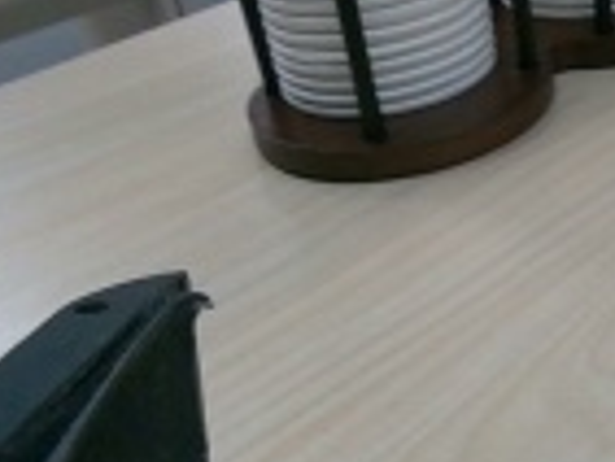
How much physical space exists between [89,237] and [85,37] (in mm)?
1482

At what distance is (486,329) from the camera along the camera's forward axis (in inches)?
8.58

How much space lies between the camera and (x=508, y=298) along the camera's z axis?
8.93 inches

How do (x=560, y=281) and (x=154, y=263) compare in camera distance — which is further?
(x=154, y=263)

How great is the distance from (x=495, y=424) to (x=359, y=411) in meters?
0.03

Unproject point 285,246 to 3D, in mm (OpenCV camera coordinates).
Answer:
(-5, 4, 272)

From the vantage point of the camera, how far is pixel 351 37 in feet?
0.90

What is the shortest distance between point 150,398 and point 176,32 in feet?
1.29

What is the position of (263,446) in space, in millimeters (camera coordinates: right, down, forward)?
(-8, 45, 204)

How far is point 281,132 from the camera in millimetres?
311

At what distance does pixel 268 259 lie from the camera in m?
0.27

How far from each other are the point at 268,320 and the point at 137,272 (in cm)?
5.2

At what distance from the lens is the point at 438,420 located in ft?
0.65

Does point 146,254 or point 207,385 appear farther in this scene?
point 146,254

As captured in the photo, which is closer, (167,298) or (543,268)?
(167,298)

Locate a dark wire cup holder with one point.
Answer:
(399, 128)

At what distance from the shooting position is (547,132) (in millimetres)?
295

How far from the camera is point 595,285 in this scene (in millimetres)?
222
